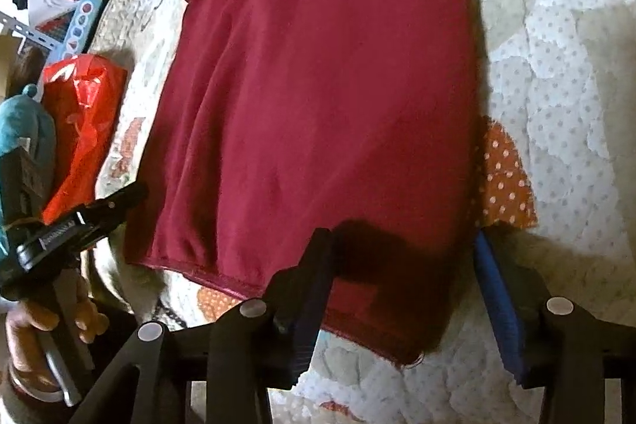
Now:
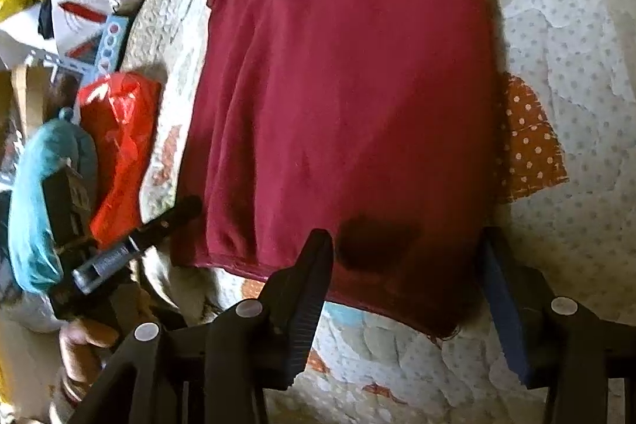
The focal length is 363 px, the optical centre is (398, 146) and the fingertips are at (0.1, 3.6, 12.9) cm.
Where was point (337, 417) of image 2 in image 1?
out of view
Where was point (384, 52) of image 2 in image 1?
[365, 81]
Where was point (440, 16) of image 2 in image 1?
[426, 53]
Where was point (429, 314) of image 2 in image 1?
[394, 342]
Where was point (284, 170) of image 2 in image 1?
[251, 184]
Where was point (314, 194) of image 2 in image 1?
[282, 213]
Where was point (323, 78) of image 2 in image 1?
[299, 97]
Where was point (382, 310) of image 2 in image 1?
[348, 334]
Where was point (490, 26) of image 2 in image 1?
[476, 68]
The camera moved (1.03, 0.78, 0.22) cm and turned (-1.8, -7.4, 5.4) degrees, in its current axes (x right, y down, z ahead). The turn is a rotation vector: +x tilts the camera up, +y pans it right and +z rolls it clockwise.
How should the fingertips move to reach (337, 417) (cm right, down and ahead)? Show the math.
Match in image 1: out of view, so can't triangulate
Depth by eye ≈ 16.6 cm
Right of the camera ≈ -3.6 cm
Down from the camera ≈ 15.8 cm
From the fingertips = (right, down, depth) − fingertips = (-3.6, 15.8, 16.6) − (0.1, 3.6, 12.9) = (-3.7, 12.2, 3.7) cm
Would the fingertips close on that exact spot? no
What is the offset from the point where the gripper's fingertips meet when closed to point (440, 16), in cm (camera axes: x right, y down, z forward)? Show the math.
Match in image 1: (426, 53)
Lens distortion: small
With the camera's turn undone = (426, 53) rotated by (1.8, 7.4, -5.4) degrees = (465, 35)
Parallax in x = 465 − 440 = 25 px
Pixels from centre = 465 − 398 = 67 px
Depth = (focal length × move right − pixels from centre × move ahead) / parallax = (363 × 1.03 − 67 × 0.22) / 25 = (373.89 − 14.74) / 25 = 359.15 / 25 = 14.4 cm
Right of the camera ≈ 1.8 cm
Down from the camera ≈ -5.4 cm
From the fingertips = (right, down, depth) − fingertips = (1.8, -5.4, 14.4) − (0.1, 3.6, 12.9) = (1.7, -9.0, 1.5) cm
Would the fingertips close on that exact spot? no
